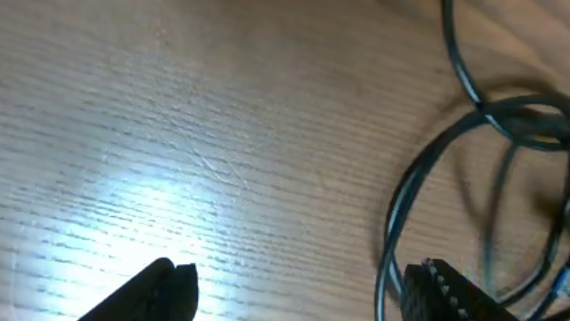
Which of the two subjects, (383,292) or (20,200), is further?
(383,292)

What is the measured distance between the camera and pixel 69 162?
17.8 centimetres

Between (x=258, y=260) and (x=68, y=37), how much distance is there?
0.403ft

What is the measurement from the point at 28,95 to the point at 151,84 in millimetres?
45

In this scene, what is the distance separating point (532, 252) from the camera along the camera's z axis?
0.766ft

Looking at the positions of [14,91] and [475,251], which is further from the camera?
[475,251]

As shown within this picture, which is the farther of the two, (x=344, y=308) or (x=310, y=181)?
(x=344, y=308)

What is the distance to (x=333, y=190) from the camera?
20.1cm

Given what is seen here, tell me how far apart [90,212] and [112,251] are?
0.065ft

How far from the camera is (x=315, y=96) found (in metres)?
0.186

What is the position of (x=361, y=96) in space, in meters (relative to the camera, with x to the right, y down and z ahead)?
(0.034, -0.028, 0.190)

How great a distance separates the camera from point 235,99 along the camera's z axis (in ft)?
0.594

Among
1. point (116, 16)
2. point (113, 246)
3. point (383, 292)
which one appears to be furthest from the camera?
point (383, 292)

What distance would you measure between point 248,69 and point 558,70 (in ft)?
0.489

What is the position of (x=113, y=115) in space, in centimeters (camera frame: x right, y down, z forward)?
(-6.8, -1.8, 17.5)

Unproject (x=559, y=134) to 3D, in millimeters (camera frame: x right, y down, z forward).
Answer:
(138, -13, 213)

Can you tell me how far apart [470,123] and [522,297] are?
0.110 meters

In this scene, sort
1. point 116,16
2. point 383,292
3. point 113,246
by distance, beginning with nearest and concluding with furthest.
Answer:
point 116,16 < point 113,246 < point 383,292

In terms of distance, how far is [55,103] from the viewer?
17.0 centimetres

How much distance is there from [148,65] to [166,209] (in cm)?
6.1

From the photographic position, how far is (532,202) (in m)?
0.223

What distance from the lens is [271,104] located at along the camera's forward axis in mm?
184

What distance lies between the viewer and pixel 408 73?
7.50 inches
